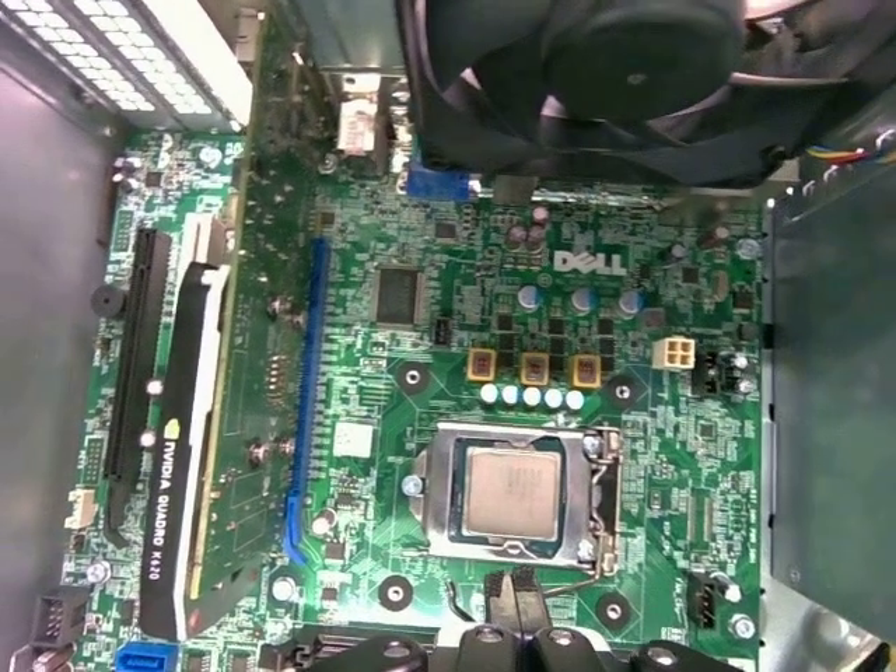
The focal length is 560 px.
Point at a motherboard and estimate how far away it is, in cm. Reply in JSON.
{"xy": [396, 398], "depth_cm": 19.9}
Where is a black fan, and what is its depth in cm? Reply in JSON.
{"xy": [661, 91], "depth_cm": 11.1}
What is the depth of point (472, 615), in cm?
19.0
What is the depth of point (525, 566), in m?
0.191
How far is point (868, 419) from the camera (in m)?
0.158
